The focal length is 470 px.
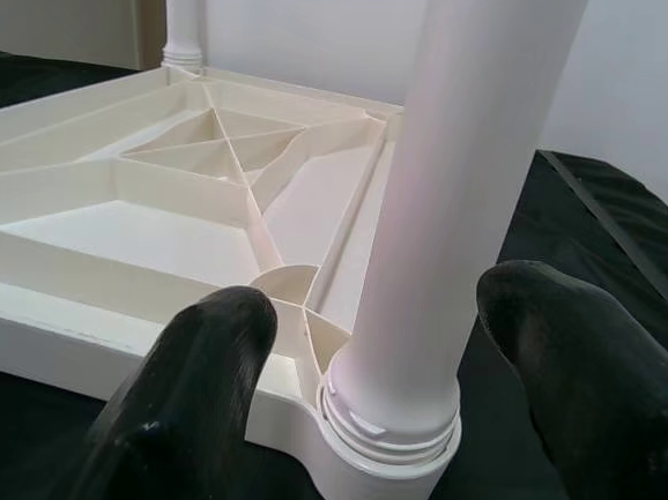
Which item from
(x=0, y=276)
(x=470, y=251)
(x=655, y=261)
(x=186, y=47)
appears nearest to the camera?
(x=470, y=251)

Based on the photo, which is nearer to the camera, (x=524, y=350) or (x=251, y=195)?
(x=524, y=350)

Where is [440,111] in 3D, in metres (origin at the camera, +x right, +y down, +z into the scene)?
(0.025, -0.032, 0.109)

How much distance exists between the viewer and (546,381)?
0.075m

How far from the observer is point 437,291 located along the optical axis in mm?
123

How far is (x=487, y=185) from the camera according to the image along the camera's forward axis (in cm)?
11.2

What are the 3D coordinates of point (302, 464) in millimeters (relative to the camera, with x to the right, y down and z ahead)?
(-12, 79, 171)

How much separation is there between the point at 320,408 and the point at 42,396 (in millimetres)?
100

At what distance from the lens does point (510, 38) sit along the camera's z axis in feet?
0.325

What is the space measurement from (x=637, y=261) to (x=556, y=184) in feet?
0.620

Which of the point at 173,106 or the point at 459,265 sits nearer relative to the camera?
the point at 459,265

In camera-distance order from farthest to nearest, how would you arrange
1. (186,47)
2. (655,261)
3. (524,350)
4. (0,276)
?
(186,47), (655,261), (0,276), (524,350)

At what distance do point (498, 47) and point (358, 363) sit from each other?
95 mm

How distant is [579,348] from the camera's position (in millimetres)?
67

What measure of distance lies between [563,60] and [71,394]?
187 mm

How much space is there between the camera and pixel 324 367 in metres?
0.180

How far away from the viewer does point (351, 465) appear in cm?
14.7

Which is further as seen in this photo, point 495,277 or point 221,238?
point 221,238

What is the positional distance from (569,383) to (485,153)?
5.9cm

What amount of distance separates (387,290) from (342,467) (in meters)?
0.063

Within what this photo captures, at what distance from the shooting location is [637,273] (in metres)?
0.379

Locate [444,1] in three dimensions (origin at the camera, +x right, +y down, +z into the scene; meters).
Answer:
(0.025, -0.056, 0.104)

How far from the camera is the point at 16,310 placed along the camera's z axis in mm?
169
